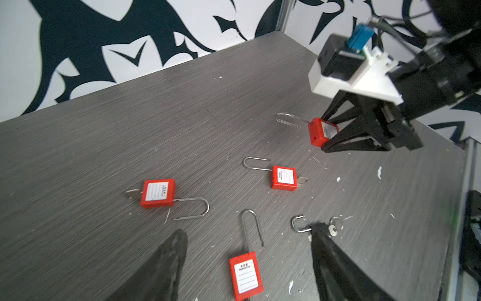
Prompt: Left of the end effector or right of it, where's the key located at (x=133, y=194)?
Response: left

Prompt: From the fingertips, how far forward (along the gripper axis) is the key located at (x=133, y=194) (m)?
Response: 0.155

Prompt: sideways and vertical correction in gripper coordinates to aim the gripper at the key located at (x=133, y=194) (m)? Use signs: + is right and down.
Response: (-0.186, 0.107)

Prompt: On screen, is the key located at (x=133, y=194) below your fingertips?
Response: no

